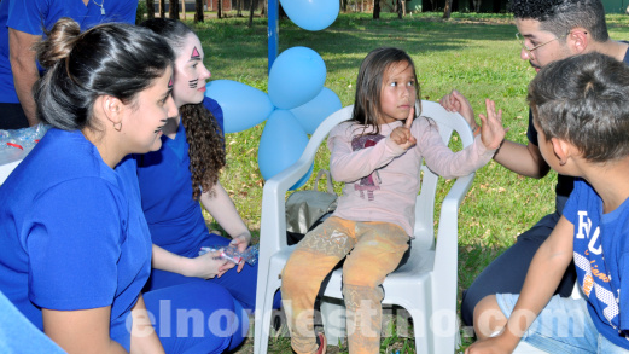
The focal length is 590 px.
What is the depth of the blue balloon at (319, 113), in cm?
375.8
